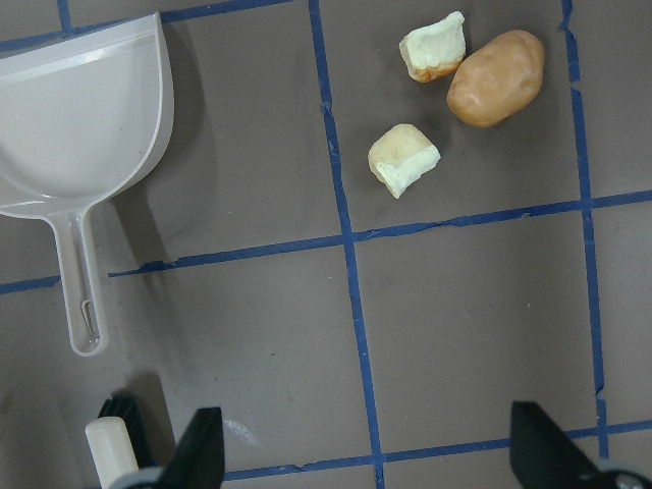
**Which horizontal and vertical shift centers the end effector on the dustpan handle located at (75, 249)?**
left 9 inches and up 1 inch

**What forward distance along the tool axis separates the fingertips from the dustpan handle located at (75, 249)?**
roughly 10 inches

